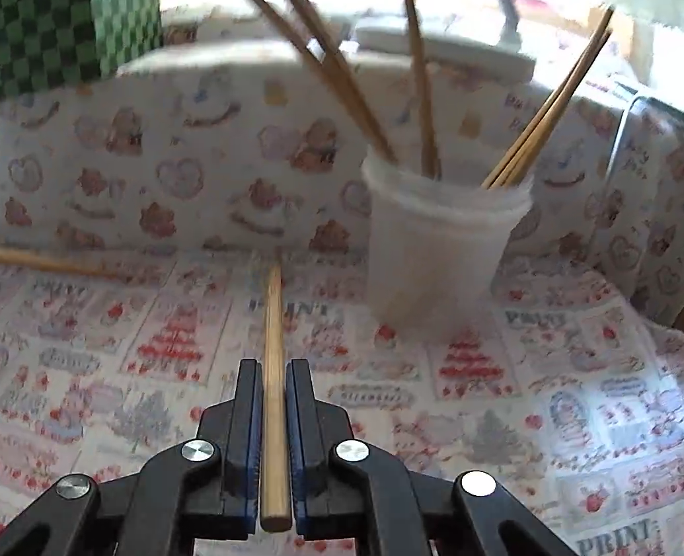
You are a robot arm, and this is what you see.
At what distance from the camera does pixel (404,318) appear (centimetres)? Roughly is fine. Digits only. 24
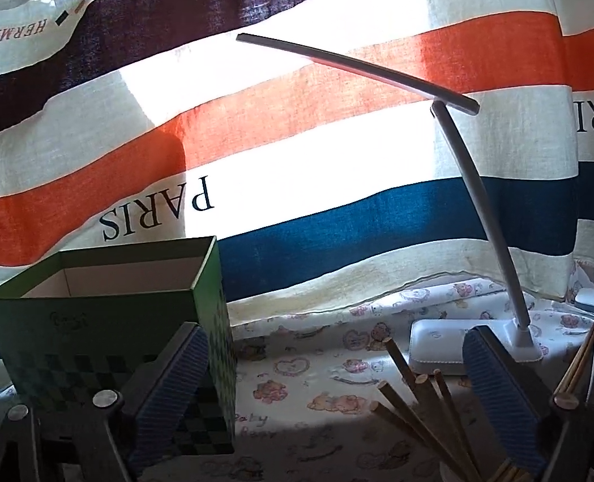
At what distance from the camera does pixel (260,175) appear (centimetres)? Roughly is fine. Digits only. 33
